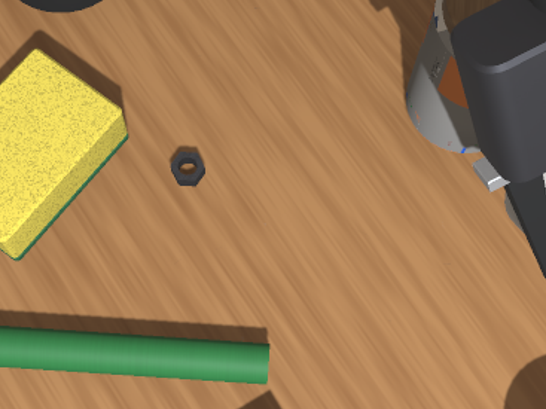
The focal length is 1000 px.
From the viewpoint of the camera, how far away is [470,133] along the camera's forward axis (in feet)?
2.043

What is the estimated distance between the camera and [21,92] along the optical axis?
0.621 metres

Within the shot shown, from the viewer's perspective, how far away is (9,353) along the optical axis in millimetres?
582

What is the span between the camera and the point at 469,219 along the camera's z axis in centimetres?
64.3

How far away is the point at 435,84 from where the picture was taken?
1.954 ft

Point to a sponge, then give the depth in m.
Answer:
(24, 153), 0.607 m

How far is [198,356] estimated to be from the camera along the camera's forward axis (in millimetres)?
582

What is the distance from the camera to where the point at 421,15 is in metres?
0.694

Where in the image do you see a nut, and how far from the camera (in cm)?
(188, 159), 64.6 cm

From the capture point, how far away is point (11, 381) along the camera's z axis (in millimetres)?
600
